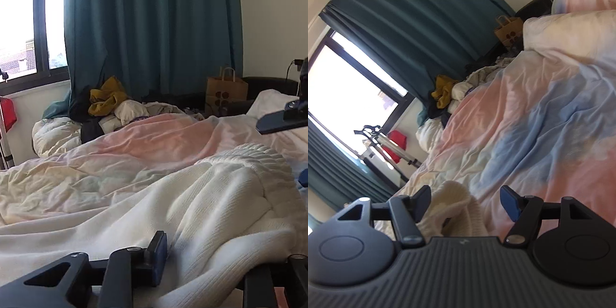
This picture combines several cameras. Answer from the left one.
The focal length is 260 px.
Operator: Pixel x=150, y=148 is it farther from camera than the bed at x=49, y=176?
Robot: Yes
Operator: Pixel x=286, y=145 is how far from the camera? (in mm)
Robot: 563 millimetres
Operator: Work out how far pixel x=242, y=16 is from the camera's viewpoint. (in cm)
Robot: 181.2 centimetres
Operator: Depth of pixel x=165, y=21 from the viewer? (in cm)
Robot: 165.7 centimetres
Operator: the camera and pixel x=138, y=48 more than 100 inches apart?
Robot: No
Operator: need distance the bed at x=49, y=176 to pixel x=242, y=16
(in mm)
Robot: 1994 millimetres
